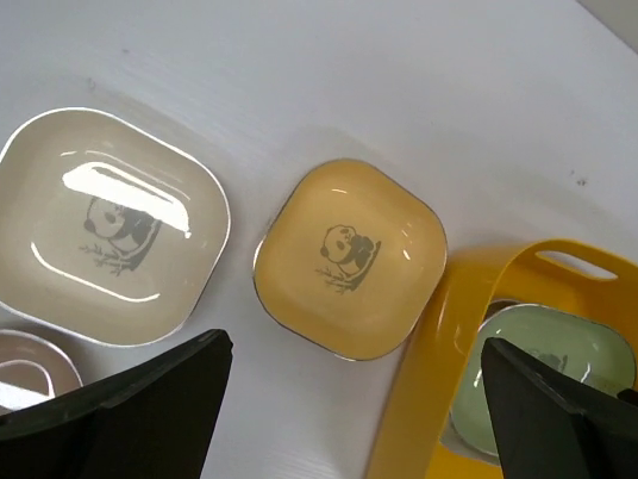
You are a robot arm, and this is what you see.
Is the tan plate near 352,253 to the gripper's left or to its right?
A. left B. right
A. left
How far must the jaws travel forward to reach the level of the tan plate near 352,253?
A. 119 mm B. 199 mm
B. 199 mm
